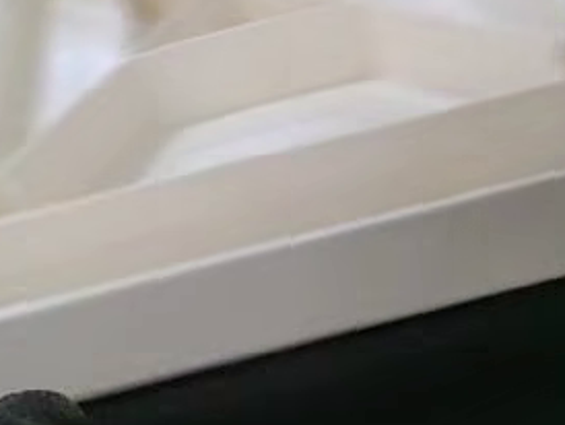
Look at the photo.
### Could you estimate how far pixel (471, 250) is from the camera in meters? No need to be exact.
0.23 meters.

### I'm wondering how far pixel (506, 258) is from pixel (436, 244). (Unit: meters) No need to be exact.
0.02 meters.

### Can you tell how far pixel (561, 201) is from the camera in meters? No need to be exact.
0.22 meters.

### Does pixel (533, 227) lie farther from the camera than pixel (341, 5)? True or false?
False.

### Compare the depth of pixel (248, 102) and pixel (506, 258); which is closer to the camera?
Pixel (506, 258).

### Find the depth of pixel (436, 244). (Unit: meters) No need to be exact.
0.22 meters.

